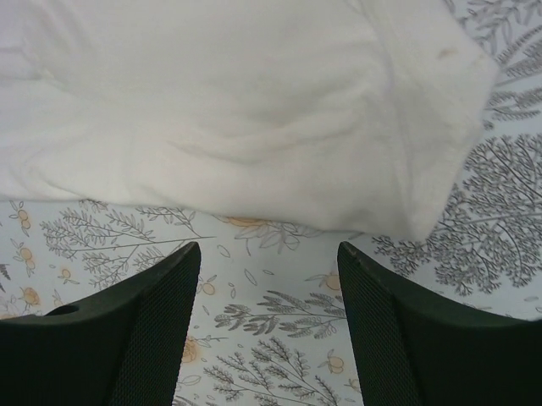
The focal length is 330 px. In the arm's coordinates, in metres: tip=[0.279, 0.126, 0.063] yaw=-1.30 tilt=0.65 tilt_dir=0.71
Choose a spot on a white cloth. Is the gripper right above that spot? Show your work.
White cloth: at (324, 114)
Where the gripper would land: (296, 215)
Gap right in the picture ≈ 0.014 m
Gap up in the picture ≈ 0.058 m
Picture right, in the arm's axes = (cos(yaw), sin(yaw)) = (cos(-1.30), sin(-1.30)) = (0.267, -0.964)
Picture up, in the arm's axes = (-sin(yaw), cos(yaw)) = (0.964, 0.267)
Move = gap right × picture right + gap up × picture up = 0.014 × (0.267, -0.964) + 0.058 × (0.964, 0.267) = (0.060, 0.002) m
New position = tip + move = (0.279, 0.126) + (0.060, 0.002) = (0.339, 0.128) m
Distance to move = √(0.060² + 0.002²) = 0.060 m
Lined up (within 0.02 m)? 0.060 ≥ 0.02, so no
